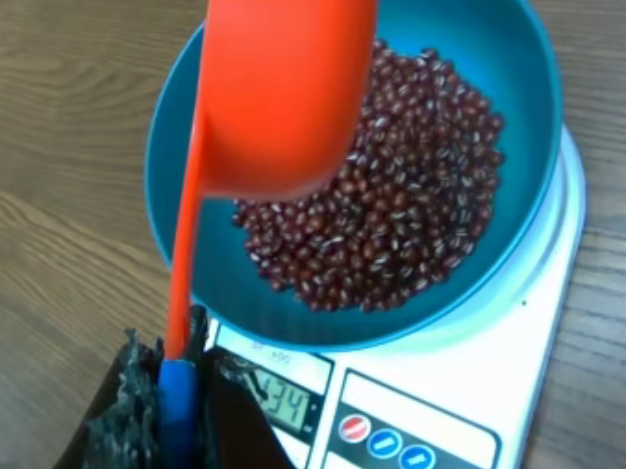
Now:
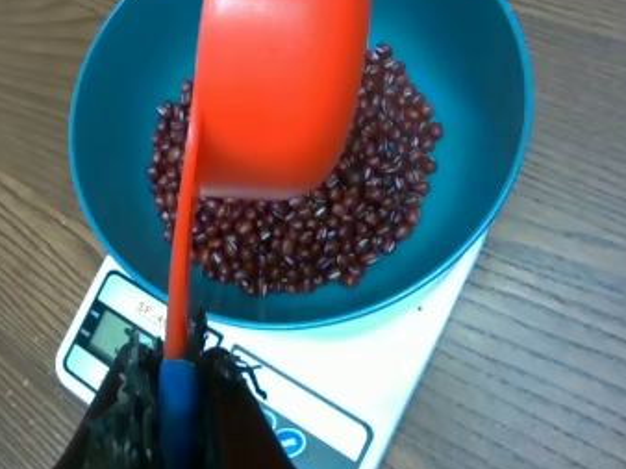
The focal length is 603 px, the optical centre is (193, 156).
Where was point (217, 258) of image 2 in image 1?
[307, 287]
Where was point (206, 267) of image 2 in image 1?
[304, 299]
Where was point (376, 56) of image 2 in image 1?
[423, 62]
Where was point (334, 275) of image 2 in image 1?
[421, 285]
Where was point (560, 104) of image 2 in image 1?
out of view
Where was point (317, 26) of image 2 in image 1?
moved
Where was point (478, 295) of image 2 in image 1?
[593, 278]
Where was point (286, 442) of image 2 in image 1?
[414, 457]
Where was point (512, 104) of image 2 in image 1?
[544, 85]
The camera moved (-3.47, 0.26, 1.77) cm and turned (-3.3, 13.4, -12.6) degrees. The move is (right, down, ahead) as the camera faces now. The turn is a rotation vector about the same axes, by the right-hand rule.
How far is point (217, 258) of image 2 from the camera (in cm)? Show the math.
Same point in image 1: (307, 287)
Lens distortion: small
With the camera's turn undone = (307, 287) rotated by (3.3, -13.4, 12.6) degrees = (138, 256)
Parallax in x = 138 - 217 = -79 px
Pixels from centre = 138 - 193 = -55 px
Depth = (focal length * move right - pixels from centre * move ahead) / parallax = (603 * (-3.47) - (-55) * 1.77) / (-79) = (-2092.41 - (-97.35)) / (-79) = -1995.06 / (-79) = 25.3 cm
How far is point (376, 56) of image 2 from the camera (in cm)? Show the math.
Same point in image 1: (423, 62)
Lens distortion: small
With the camera's turn undone = (423, 62) rotated by (3.3, -13.4, 12.6) degrees = (292, 68)
Parallax in x = 292 - 376 = -84 px
Pixels from centre = 292 - 193 = 99 px
Depth = (focal length * move right - pixels from centre * move ahead) / parallax = (603 * (-3.47) - 99 * 1.77) / (-84) = (-2092.41 - 175.23) / (-84) = -2267.64 / (-84) = 27.0 cm
